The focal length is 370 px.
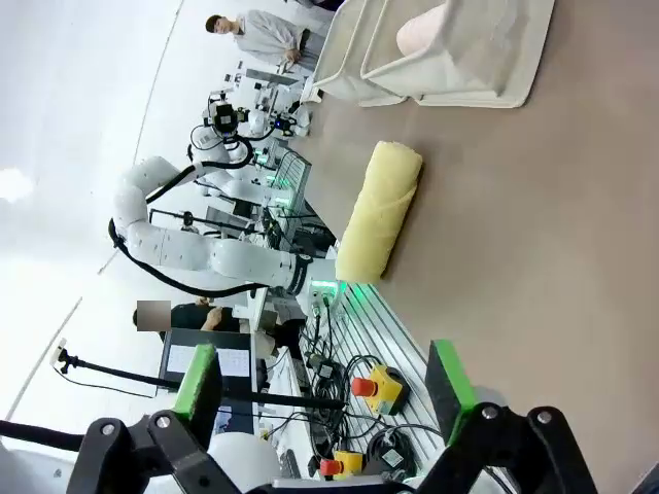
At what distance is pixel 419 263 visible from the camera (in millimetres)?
510

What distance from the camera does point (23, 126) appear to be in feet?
11.733

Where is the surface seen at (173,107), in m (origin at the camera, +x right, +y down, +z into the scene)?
(-2.019, -1.882, 4.277)

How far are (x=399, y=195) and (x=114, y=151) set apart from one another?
191.51 inches

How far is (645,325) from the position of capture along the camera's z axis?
0.198 m

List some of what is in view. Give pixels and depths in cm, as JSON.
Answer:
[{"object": "monitor screens", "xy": [235, 363], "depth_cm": 133.7}]

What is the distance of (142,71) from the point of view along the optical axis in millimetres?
3964

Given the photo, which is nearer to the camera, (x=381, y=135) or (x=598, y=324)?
(x=598, y=324)

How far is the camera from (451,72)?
0.356m

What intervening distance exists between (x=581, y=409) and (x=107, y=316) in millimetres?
3949

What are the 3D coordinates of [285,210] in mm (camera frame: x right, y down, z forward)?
(-267, -259, 2223)

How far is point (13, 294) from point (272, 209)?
10.904ft

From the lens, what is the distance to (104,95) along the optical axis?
3.893m

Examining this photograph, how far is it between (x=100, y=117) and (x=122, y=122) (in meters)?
0.322

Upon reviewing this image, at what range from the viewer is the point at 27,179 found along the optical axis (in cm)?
384.2

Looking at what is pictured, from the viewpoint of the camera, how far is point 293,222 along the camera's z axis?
220.5cm

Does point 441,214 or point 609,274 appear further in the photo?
point 441,214
